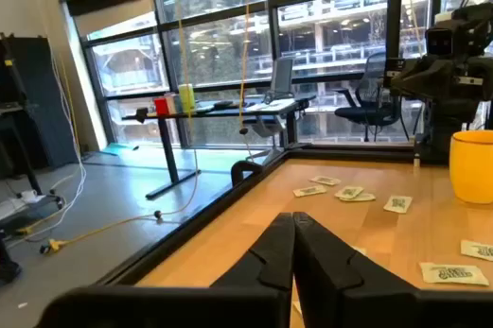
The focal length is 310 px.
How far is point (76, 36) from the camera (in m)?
4.20
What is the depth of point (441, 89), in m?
0.48
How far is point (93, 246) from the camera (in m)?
2.30
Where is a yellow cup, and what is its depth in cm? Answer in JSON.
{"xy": [484, 149], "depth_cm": 44.9}
